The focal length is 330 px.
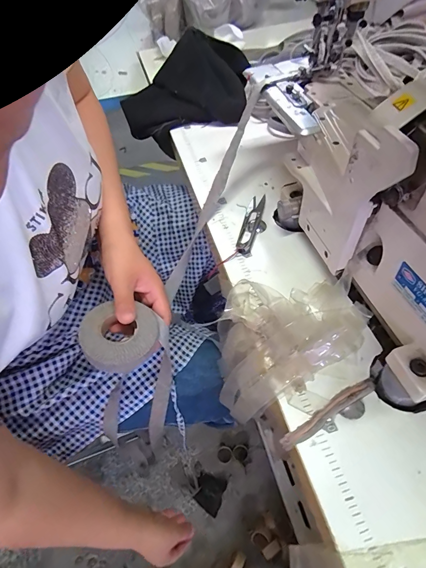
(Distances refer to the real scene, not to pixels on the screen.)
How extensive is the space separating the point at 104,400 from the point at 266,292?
0.280m

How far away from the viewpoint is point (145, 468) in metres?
0.590

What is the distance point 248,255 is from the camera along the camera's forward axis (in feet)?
1.276

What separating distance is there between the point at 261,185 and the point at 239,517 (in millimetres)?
815

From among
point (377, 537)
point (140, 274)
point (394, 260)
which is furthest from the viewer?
point (140, 274)

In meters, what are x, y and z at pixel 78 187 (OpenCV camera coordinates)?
(-0.136, -0.097, 0.333)

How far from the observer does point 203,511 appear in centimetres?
84.6

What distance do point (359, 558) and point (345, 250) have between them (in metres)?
0.233

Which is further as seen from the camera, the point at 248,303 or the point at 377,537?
the point at 248,303

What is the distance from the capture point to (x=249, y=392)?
0.307 m

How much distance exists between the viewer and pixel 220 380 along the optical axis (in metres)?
0.452

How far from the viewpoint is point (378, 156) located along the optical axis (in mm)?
225

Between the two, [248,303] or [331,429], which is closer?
[331,429]

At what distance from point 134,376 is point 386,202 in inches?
14.38

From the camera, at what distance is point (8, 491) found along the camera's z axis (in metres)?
0.331

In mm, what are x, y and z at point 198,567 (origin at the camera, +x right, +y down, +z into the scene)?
(-34, 670, 778)

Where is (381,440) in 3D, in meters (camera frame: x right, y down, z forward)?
(0.136, 0.126, 0.266)

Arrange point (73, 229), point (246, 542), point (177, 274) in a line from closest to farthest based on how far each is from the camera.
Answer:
point (73, 229) < point (177, 274) < point (246, 542)

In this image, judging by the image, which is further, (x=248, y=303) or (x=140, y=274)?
(x=140, y=274)

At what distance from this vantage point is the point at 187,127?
21.77 inches

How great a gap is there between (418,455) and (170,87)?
0.601 m

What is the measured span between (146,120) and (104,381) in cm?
44.2

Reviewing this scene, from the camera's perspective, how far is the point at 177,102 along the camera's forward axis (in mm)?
550
